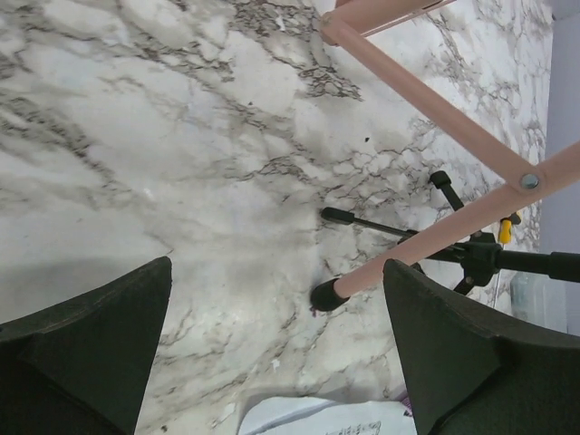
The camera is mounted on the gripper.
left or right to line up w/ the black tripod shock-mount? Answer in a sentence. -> The answer is right.
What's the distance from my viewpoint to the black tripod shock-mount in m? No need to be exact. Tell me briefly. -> Looks like 0.25m.
